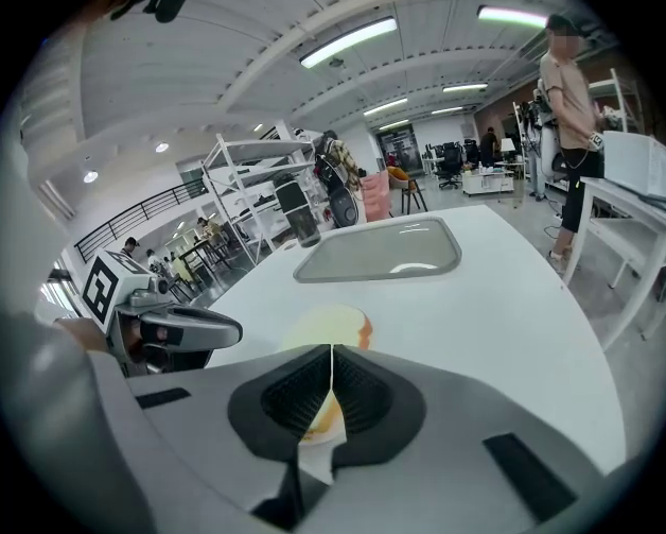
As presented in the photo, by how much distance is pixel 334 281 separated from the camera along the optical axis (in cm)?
32.4

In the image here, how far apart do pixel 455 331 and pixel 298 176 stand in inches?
116.99

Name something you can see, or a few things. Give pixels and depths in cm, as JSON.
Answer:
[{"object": "bread", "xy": [333, 324], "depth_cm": 19.0}]

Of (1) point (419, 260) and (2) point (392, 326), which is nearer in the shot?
(2) point (392, 326)

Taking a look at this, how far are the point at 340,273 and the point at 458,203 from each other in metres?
3.275

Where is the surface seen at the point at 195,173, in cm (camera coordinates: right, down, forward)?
(-630.8, -426.6, 538.1)

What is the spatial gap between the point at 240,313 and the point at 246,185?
229.4 centimetres

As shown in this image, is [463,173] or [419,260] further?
[463,173]

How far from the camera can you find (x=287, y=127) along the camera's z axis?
2.820 m

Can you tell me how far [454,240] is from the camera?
0.885 ft

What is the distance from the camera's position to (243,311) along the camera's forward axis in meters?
0.363

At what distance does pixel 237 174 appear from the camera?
147.9 cm

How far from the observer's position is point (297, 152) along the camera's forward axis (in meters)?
3.023

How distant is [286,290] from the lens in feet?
1.216

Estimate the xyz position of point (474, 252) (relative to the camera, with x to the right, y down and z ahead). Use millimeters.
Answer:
(260, -27, 237)

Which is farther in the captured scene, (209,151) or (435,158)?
(209,151)

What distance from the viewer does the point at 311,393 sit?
0.082 metres

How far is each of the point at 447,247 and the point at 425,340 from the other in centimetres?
20.3
